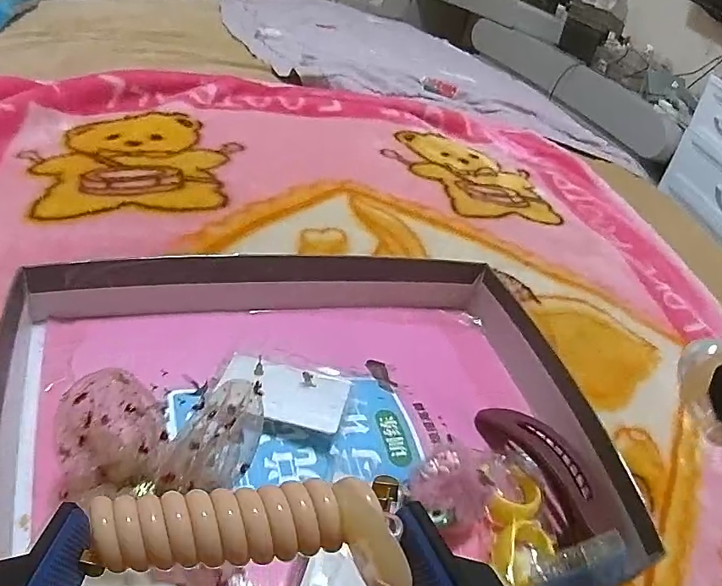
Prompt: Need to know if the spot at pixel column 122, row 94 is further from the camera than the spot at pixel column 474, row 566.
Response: Yes

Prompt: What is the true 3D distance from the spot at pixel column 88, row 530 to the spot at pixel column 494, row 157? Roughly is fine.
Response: Estimated: 27 inches.

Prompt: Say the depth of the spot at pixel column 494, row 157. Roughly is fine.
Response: 27 inches from the camera.

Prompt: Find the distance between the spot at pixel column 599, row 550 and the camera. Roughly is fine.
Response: About 8 inches.

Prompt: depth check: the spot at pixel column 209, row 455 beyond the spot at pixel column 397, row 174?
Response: No

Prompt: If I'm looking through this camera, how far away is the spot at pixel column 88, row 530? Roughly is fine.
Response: Around 4 inches.

